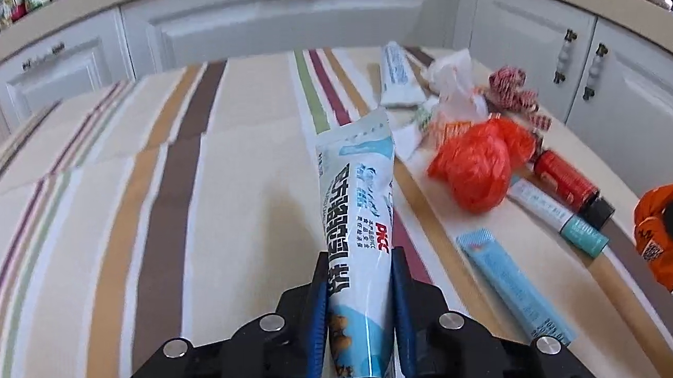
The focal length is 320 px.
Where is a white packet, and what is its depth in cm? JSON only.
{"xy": [354, 152], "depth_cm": 14.9}
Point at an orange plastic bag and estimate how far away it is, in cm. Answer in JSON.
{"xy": [476, 162], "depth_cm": 17.3}
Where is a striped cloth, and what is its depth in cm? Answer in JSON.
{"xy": [147, 211], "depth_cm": 18.4}
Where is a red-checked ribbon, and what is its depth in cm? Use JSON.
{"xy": [505, 93], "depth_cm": 30.8}
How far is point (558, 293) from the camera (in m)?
0.15
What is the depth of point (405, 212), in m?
0.19
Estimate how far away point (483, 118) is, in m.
0.23
